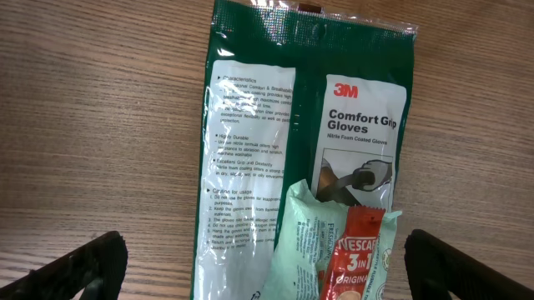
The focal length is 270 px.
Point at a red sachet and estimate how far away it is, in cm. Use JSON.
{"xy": [349, 266], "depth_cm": 13.1}
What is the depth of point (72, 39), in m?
0.162
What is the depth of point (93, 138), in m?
0.167
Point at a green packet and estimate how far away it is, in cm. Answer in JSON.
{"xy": [310, 66], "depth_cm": 17.1}
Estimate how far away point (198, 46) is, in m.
0.171
